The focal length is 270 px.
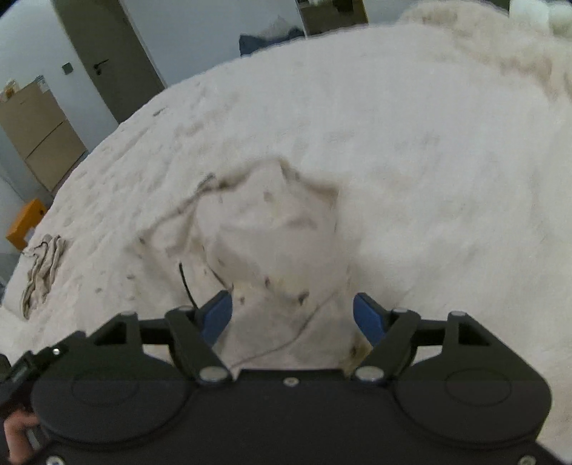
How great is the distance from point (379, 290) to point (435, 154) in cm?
17.9

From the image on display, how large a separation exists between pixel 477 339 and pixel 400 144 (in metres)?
0.28

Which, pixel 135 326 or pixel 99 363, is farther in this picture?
pixel 135 326

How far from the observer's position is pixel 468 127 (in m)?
0.27

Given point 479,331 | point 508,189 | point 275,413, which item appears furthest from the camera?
point 508,189

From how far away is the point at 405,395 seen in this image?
0.156 ft

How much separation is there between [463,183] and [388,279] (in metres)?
0.13

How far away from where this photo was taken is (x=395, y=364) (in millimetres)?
61

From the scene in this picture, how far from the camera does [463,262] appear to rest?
17.8cm

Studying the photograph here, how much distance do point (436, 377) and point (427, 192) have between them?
0.716 ft

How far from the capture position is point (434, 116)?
0.31 m

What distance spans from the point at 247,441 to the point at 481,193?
10.58 inches

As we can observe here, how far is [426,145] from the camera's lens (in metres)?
0.27

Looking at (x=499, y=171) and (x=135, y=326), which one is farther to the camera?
(x=499, y=171)

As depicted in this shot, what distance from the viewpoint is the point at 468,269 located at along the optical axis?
17.3 cm

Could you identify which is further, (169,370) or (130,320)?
(130,320)

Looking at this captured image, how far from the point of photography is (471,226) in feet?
0.63

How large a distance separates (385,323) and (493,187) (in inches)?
8.55

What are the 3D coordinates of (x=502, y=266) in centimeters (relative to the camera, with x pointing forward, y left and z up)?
(16.2, -16.5, -2.0)

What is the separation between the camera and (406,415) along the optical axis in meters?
0.04

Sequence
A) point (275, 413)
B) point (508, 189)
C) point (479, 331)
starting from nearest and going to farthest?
point (275, 413) < point (479, 331) < point (508, 189)

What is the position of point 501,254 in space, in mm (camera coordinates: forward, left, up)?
(168, -170, -11)

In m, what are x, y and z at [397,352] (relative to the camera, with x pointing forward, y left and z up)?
(0.067, -0.030, -0.032)
